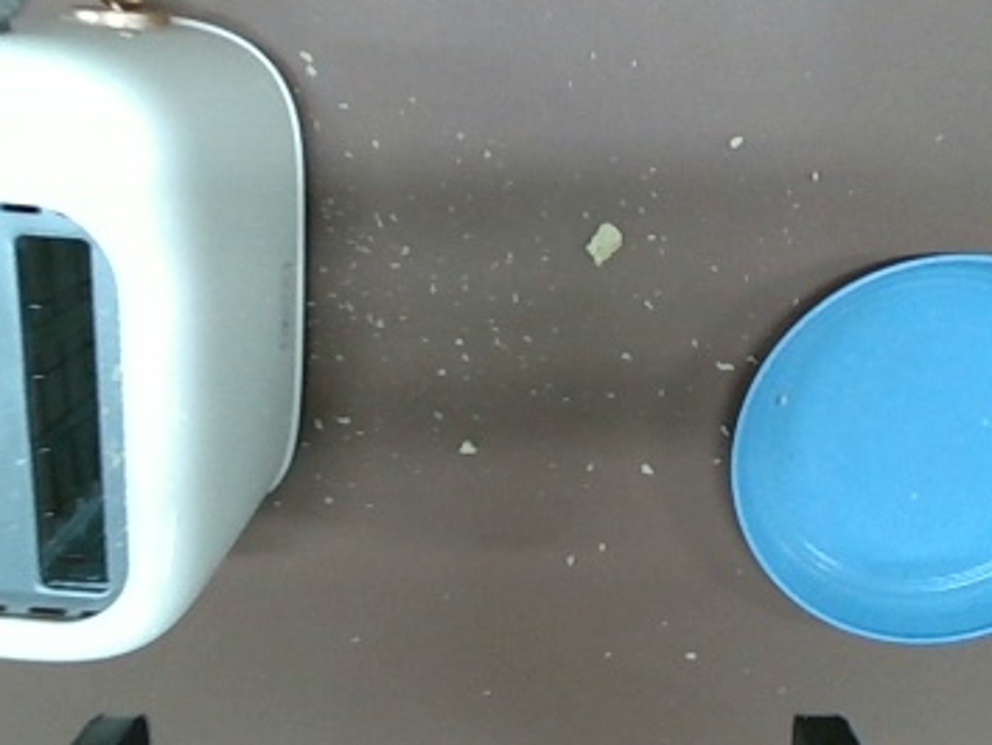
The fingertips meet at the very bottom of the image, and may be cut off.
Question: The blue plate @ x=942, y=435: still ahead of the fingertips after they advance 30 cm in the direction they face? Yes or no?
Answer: yes

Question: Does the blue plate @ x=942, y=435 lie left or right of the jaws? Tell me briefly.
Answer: Easy: right.

